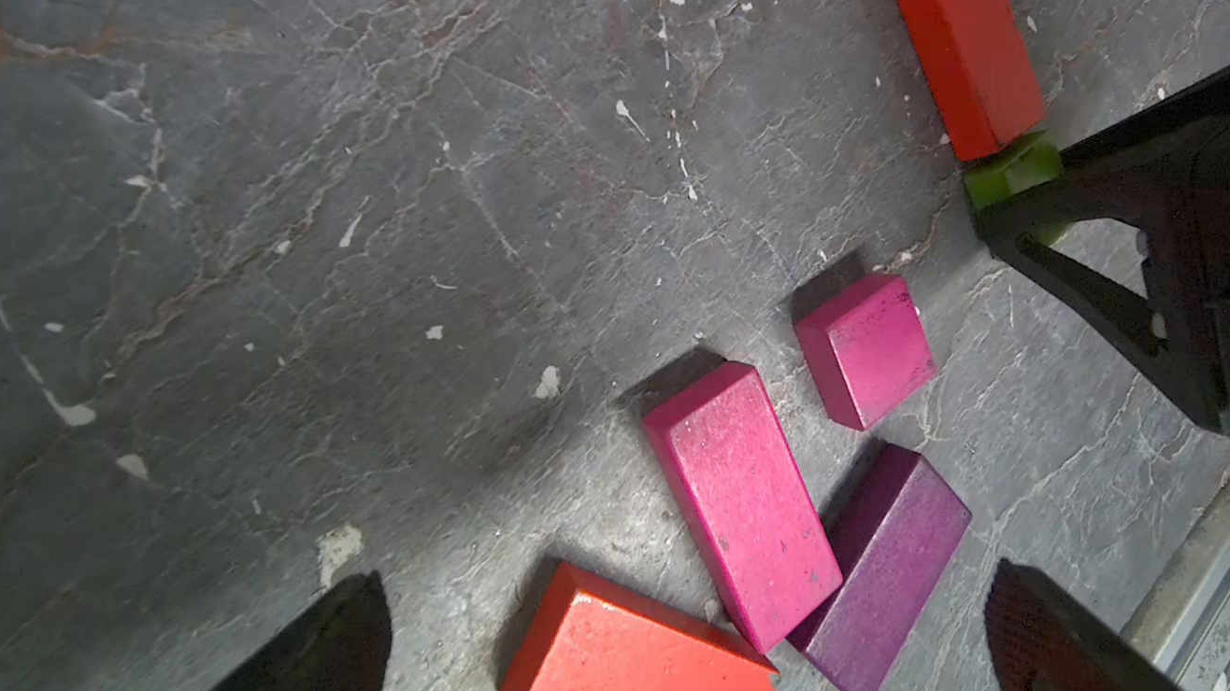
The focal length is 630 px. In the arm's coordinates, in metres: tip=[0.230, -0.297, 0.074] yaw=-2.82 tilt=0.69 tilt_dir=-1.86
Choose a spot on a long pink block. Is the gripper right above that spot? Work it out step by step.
Long pink block: pixel (713, 430)
Where the gripper would land: (580, 504)
Error right in the image ≈ 0.028 m
Error up in the image ≈ 0.016 m
Image right, in the arm's axes = (cos(yaw), sin(yaw)) = (cos(-2.82), sin(-2.82)) = (-0.949, -0.316)
Image up, in the arm's axes = (-sin(yaw), cos(yaw)) = (0.316, -0.949)
Move = error right · image right + error up · image up = 0.028 · (-0.949, -0.316) + 0.016 · (0.316, -0.949) = (-0.022, -0.024) m
New position = tip + move = (0.230, -0.297) + (-0.022, -0.024) = (0.208, -0.321) m
Distance to move = √((-0.022)² + (-0.024)²) = 0.033 m
Lined up (within 0.02 m)? 0.033 ≥ 0.02, so no
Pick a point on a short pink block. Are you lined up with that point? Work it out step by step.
Short pink block: pixel (863, 337)
Where the gripper would land: (580, 504)
Error right in the image ≈ 0.072 m
Error up in the image ≈ 0.037 m
Image right, in the arm's axes = (cos(yaw), sin(yaw)) = (cos(-2.82), sin(-2.82)) = (-0.949, -0.316)
Image up, in the arm's axes = (-sin(yaw), cos(yaw)) = (0.316, -0.949)
Move = error right · image right + error up · image up = 0.072 · (-0.949, -0.316) + 0.037 · (0.316, -0.949) = (-0.057, -0.058) m
New position = tip + move = (0.230, -0.297) + (-0.057, -0.058) = (0.173, -0.355) m
Distance to move = √((-0.057)² + (-0.058)²) = 0.081 m
Lined up (within 0.02 m)? 0.081 ≥ 0.02, so no
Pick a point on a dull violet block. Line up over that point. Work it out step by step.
Dull violet block: pixel (900, 531)
Where the gripper would land: (580, 504)
Error right in the image ≈ 0.088 m
Error up in the image ≈ -0.015 m
Image right, in the arm's axes = (cos(yaw), sin(yaw)) = (cos(-2.82), sin(-2.82)) = (-0.949, -0.316)
Image up, in the arm's axes = (-sin(yaw), cos(yaw)) = (0.316, -0.949)
Move = error right · image right + error up · image up = 0.088 · (-0.949, -0.316) + (-0.015) · (0.316, -0.949) = (-0.088, -0.014) m
New position = tip + move = (0.230, -0.297) + (-0.088, -0.014) = (0.142, -0.311) m
Distance to move = √((-0.088)² + (-0.014)²) = 0.089 m
Lined up before the move (within 0.02 m)? 0.089 ≥ 0.02, so no
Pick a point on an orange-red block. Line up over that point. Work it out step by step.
Orange-red block: pixel (632, 687)
Where the gripper would land: (580, 504)
Error right in the image ≈ 0.008 m
Error up in the image ≈ -0.035 m
Image right, in the arm's axes = (cos(yaw), sin(yaw)) = (cos(-2.82), sin(-2.82)) = (-0.949, -0.316)
Image up, in the arm's axes = (-sin(yaw), cos(yaw)) = (0.316, -0.949)
Move = error right · image right + error up · image up = 0.008 · (-0.949, -0.316) + (-0.035) · (0.316, -0.949) = (-0.019, 0.031) m
New position = tip + move = (0.230, -0.297) + (-0.019, 0.031) = (0.211, -0.266) m
Distance to move = √((-0.019)² + 0.031²) = 0.036 m
Lined up before the move (within 0.02 m)? 0.036 ≥ 0.02, so no
